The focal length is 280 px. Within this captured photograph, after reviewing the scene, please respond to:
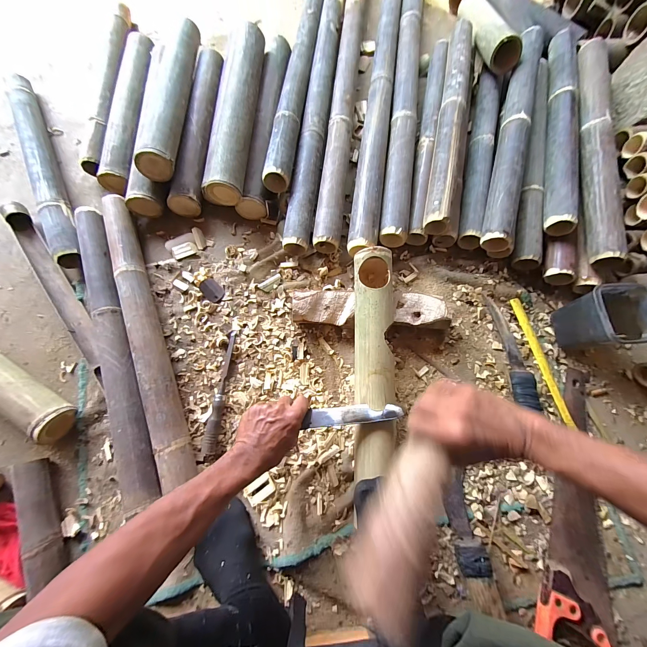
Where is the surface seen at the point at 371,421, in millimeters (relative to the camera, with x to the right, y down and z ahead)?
(81, 165, 480)

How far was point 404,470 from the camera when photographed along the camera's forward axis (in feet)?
1.070

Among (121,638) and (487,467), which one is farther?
(487,467)

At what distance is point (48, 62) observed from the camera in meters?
0.862

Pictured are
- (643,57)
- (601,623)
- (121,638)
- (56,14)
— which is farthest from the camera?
(56,14)

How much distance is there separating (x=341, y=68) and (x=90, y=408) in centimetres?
103.2

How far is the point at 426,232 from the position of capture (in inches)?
24.79

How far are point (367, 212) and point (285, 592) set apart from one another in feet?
2.406

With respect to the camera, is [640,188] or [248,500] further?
[640,188]

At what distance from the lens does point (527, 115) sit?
2.146ft

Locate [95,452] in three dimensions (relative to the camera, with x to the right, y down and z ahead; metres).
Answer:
(-0.437, 0.247, 0.545)

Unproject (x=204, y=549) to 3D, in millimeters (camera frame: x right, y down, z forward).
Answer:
(-206, 393, 494)

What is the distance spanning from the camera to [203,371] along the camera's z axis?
59.8 cm

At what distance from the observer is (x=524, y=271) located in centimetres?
65.8

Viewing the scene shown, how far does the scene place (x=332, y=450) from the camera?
1.793 ft

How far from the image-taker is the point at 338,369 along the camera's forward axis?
0.602m

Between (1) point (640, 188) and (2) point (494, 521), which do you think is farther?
(1) point (640, 188)

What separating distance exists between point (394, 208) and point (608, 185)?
1.472ft

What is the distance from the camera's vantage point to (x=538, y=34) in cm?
72.3

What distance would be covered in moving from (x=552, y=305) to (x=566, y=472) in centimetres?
47.2

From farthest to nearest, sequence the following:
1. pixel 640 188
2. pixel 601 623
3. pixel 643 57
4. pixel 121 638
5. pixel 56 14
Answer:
pixel 56 14, pixel 643 57, pixel 640 188, pixel 601 623, pixel 121 638

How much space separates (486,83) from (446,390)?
2.902 ft

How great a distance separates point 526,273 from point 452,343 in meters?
0.251
